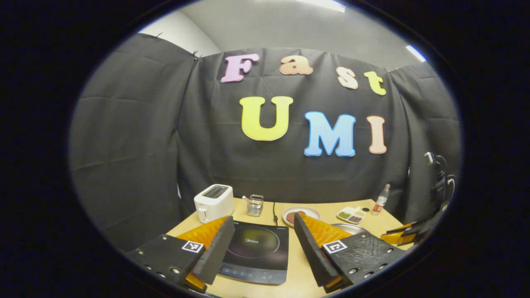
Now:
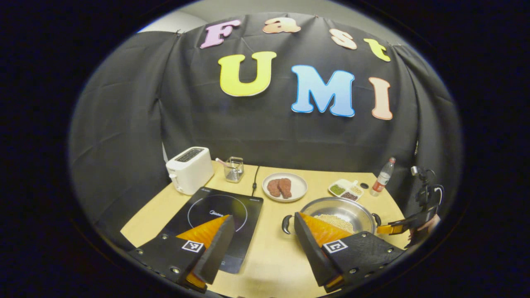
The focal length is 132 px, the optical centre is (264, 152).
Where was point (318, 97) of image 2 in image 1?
[326, 141]
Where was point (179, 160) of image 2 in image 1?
[207, 196]
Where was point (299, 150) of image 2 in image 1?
[310, 187]
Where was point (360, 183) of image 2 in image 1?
[362, 208]
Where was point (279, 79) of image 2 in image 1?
[294, 125]
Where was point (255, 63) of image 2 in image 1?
[274, 107]
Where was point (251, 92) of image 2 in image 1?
[271, 137]
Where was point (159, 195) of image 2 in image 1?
[181, 224]
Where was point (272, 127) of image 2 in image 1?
[287, 168]
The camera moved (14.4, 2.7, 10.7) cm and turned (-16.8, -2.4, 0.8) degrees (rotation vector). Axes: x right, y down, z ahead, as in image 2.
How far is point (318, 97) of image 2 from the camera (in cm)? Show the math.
In image 1: (326, 141)
Lens distortion: too large to triangulate
Estimated depth ≈ 62.4 cm
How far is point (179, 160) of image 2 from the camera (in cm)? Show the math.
In image 1: (207, 196)
Lens distortion: too large to triangulate
Estimated depth ≈ 51.4 cm
